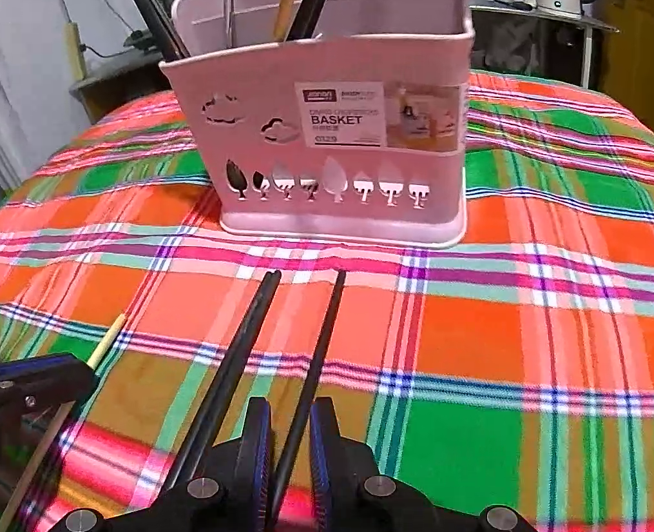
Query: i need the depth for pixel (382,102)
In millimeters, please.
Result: approx. 159 mm
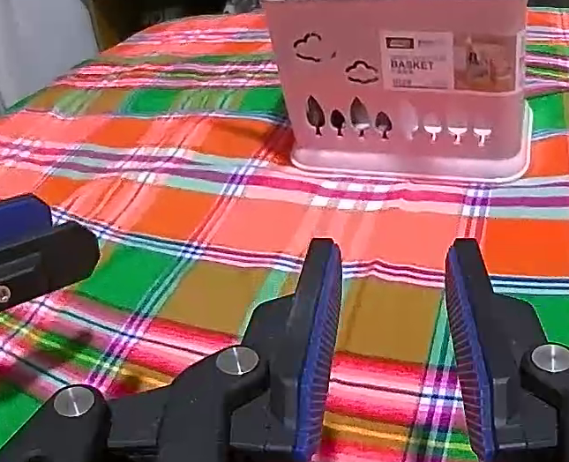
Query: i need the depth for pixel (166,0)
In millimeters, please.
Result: approx. 1539 mm
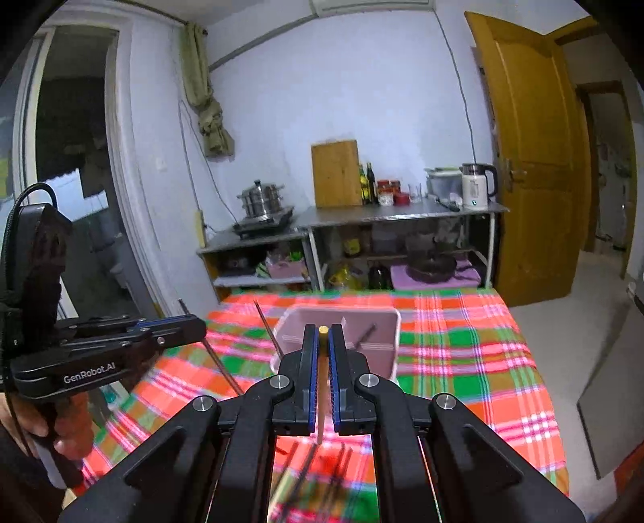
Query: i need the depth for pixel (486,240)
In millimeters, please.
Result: approx. 1255 mm
